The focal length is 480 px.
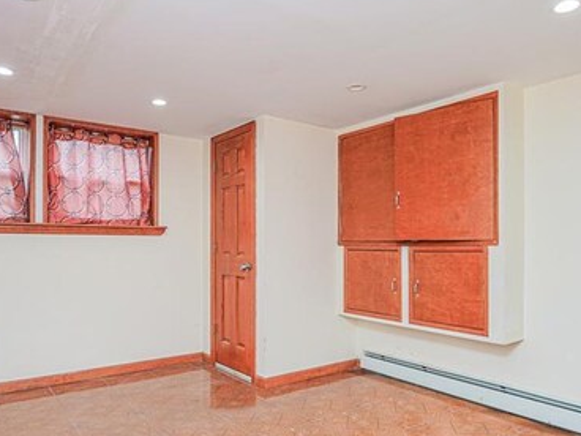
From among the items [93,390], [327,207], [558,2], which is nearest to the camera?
[558,2]

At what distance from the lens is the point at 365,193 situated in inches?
164

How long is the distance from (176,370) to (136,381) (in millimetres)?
442

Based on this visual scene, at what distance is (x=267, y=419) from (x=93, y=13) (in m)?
2.55

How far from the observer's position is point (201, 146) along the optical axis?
15.9 ft

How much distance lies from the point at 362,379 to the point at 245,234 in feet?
5.24

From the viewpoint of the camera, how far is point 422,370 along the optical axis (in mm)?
3893

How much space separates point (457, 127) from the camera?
3384mm

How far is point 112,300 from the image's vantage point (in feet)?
13.9

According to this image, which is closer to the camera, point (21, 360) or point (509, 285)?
point (509, 285)

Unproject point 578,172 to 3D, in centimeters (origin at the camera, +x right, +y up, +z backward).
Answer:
(177, 27, -304)

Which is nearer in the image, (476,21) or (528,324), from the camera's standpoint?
(476,21)

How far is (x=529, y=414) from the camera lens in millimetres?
3159

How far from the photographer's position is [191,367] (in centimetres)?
447

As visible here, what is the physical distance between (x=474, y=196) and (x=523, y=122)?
60 cm

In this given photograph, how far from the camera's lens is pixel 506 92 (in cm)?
320

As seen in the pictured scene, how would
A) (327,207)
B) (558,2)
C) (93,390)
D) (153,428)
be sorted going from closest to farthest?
(558,2)
(153,428)
(93,390)
(327,207)

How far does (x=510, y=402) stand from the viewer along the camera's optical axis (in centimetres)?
328

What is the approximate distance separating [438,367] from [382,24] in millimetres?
2630

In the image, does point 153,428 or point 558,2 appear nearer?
point 558,2

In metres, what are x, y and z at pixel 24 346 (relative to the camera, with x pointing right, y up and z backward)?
(-2.12, -1.03, -3.78)

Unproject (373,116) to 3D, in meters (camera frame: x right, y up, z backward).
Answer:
(0.67, 0.82, -4.01)

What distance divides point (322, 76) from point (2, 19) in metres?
1.74
